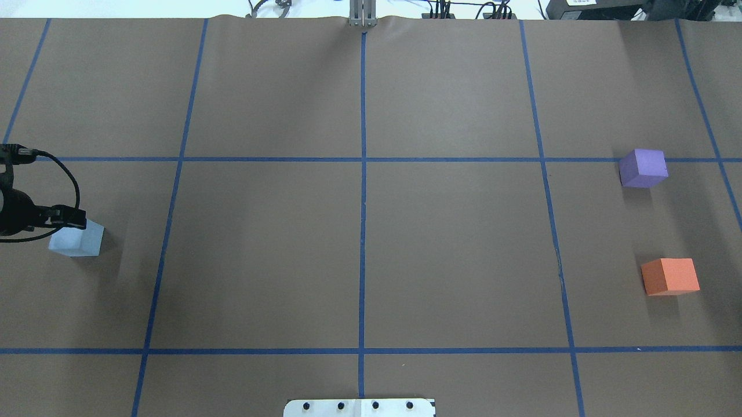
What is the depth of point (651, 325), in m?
0.786
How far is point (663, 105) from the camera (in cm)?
96.7
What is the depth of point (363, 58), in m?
0.998
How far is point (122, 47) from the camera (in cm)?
99.9
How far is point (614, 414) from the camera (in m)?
0.729
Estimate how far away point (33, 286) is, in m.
0.789
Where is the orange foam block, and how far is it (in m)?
(661, 277), 0.765 m
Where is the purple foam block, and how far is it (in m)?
(637, 168), 0.838 m
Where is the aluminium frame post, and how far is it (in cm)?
(362, 13), 98.7 cm
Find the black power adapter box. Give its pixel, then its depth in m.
(557, 10), 1.142 m
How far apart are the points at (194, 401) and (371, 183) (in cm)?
53.2
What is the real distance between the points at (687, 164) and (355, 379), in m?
0.857
